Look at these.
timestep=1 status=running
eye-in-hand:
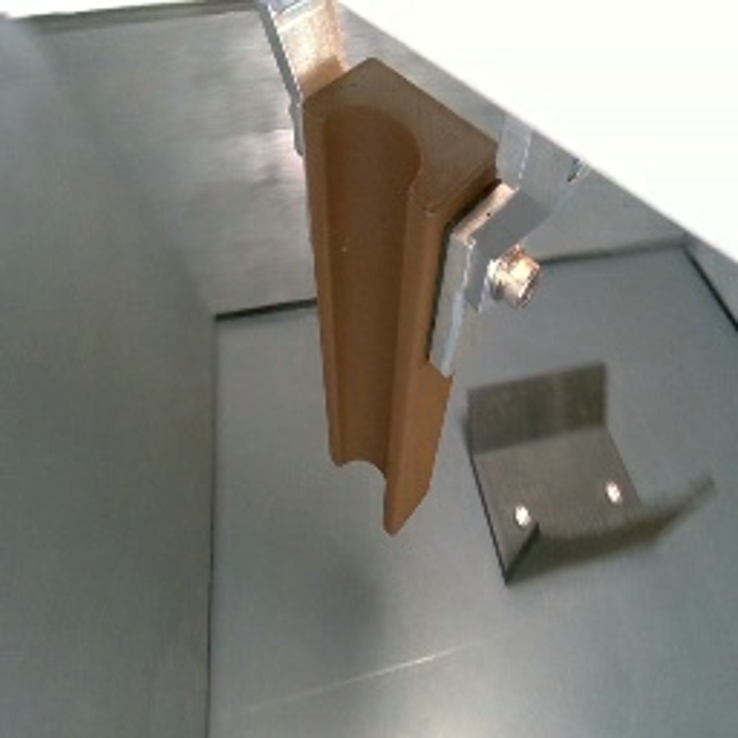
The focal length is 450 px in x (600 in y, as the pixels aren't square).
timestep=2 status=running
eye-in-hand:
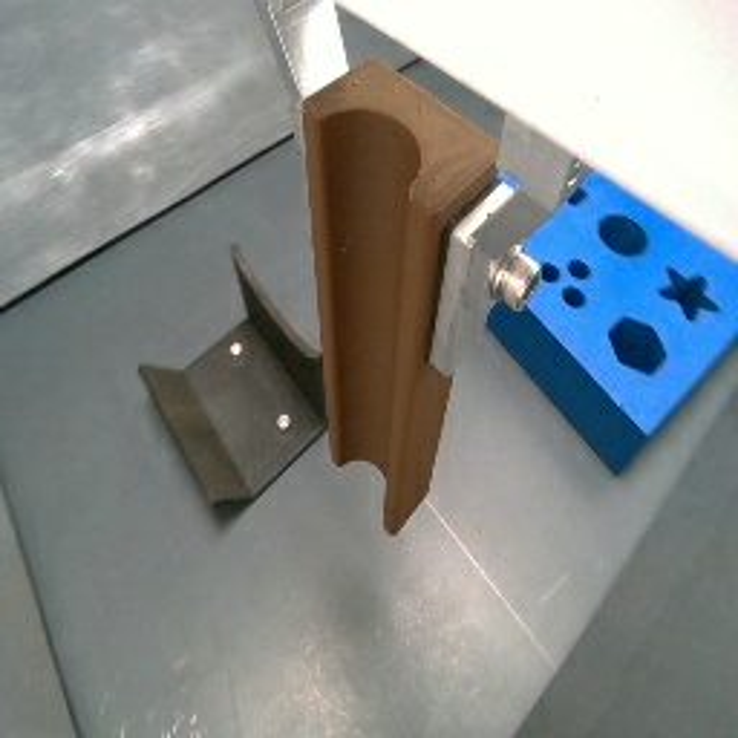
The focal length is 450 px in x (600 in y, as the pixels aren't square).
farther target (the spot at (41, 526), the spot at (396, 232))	The spot at (41, 526)
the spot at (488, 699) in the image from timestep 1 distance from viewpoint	11.4 in
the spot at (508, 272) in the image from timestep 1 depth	4.2 in
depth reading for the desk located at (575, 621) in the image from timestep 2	12.1 in
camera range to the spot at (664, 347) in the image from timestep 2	13.6 in
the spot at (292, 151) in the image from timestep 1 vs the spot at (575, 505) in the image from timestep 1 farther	The spot at (292, 151) in the image from timestep 1
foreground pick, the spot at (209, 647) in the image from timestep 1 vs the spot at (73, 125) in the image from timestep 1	The spot at (209, 647) in the image from timestep 1
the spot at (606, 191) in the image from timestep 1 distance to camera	18.3 in
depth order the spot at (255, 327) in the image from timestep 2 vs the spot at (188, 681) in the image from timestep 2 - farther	The spot at (255, 327) in the image from timestep 2
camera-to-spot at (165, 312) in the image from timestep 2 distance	17.4 in
